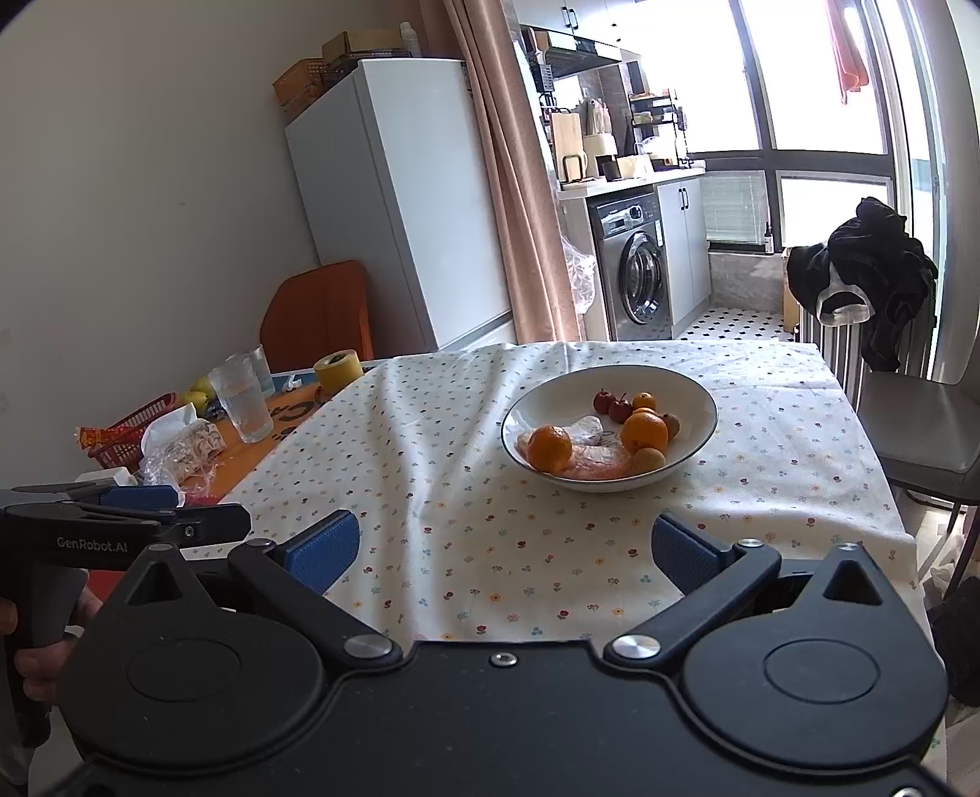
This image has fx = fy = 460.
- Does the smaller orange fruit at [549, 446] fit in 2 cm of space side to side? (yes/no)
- no
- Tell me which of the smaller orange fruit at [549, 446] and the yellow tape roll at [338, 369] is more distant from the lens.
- the yellow tape roll
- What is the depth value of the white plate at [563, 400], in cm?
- ~49.6 cm
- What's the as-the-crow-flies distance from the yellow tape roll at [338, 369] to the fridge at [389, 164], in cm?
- ~64.4 cm
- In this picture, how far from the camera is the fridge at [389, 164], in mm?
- ~1040 mm
